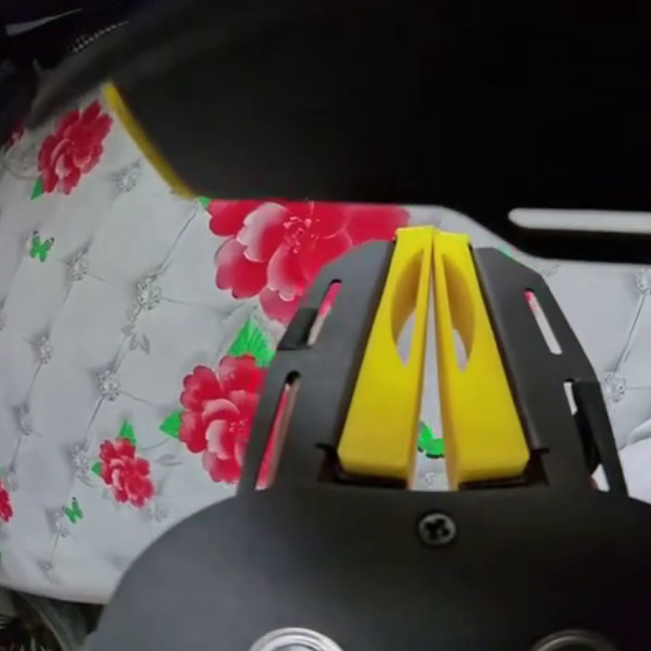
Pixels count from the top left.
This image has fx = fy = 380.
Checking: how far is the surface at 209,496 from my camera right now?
0.418 m
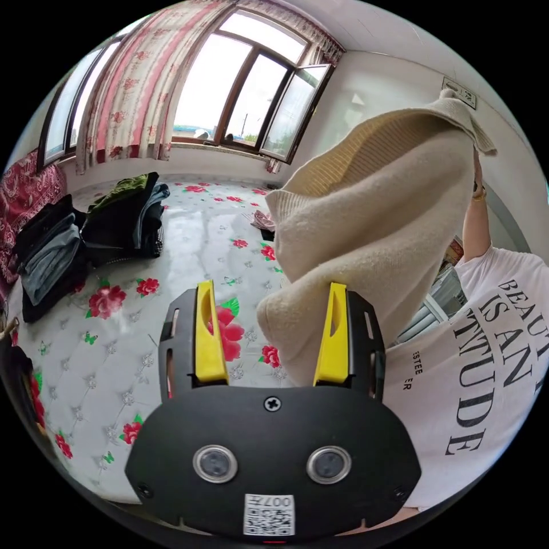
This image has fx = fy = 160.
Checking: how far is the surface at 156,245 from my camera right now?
0.566 m
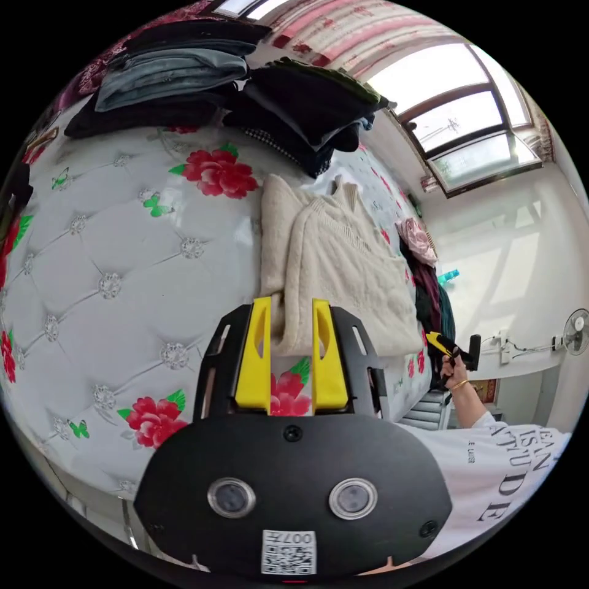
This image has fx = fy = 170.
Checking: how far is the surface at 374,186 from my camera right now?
0.817 m
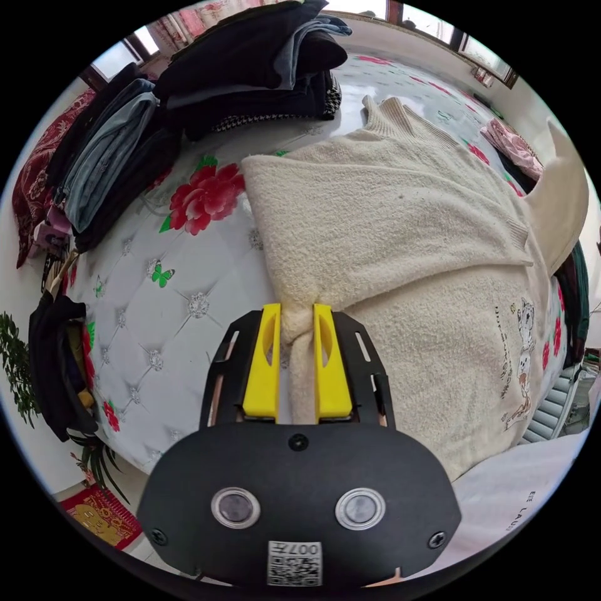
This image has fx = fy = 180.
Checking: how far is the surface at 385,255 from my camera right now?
0.189 m
